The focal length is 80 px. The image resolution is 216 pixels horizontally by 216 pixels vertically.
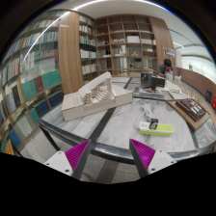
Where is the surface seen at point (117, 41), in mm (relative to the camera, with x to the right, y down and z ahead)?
(323, -2405, 2302)

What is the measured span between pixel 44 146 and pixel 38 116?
0.576m

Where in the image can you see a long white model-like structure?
(92, 96)

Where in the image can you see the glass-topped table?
(116,130)

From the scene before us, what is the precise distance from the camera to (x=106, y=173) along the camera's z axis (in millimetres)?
556

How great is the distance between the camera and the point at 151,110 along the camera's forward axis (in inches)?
22.22

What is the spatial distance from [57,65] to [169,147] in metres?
1.981

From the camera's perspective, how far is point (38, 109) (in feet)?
3.406

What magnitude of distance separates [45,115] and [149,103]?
92.3cm

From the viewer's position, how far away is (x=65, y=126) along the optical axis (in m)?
0.471

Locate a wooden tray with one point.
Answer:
[196,125]

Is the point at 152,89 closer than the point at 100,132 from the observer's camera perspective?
No

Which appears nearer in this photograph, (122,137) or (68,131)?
(122,137)

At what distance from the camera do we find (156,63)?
2.529m

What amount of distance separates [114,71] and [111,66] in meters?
0.661

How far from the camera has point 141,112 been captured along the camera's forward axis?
554mm

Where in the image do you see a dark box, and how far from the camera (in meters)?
[147,81], 0.933 meters

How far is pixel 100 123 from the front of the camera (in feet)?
1.614

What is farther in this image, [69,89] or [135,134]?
[69,89]

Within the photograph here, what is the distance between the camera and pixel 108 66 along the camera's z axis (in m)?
3.721

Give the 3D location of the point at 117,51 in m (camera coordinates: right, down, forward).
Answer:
(0.392, -2.458, 3.080)
